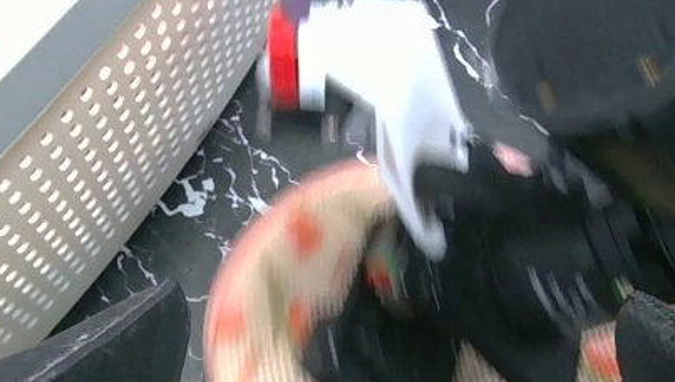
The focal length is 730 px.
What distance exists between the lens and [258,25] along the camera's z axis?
1.301 feet

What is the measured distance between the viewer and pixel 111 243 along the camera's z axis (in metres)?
0.357

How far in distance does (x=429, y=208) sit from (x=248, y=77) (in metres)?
0.242

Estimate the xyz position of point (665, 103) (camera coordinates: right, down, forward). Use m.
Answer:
(0.055, -0.015, 0.118)

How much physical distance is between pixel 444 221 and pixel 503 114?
0.756 feet

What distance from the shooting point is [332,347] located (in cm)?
20.0

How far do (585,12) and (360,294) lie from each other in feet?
0.349

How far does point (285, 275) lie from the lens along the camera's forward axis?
353 mm

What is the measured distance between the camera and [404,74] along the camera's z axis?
0.657 feet

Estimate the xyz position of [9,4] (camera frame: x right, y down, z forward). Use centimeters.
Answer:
(-12.2, -7.0, 28.5)

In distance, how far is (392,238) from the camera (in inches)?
8.65

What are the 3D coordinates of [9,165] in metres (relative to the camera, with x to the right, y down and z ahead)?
(-0.103, -0.008, 0.239)

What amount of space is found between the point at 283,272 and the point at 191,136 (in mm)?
85

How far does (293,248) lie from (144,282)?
8.1 centimetres

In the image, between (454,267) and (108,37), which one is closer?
(454,267)

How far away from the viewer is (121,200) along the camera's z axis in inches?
13.24

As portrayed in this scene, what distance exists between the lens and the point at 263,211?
0.394m

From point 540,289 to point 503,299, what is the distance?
0.040 ft

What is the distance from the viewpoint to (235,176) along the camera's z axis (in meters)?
0.402
